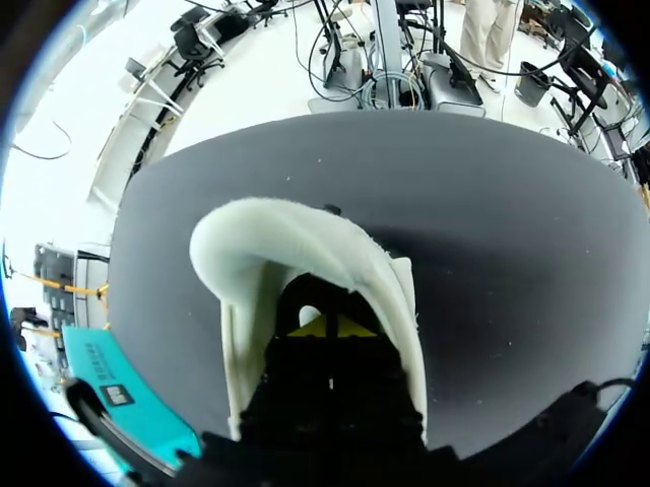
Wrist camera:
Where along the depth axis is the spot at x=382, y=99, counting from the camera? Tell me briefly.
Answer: Close to 32.8 in.
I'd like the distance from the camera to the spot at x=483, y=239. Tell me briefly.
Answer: Around 5.0 in.
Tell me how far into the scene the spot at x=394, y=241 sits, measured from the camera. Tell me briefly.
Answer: Close to 5.7 in.
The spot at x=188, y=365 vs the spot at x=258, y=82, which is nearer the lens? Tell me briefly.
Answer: The spot at x=188, y=365 is nearer the lens.
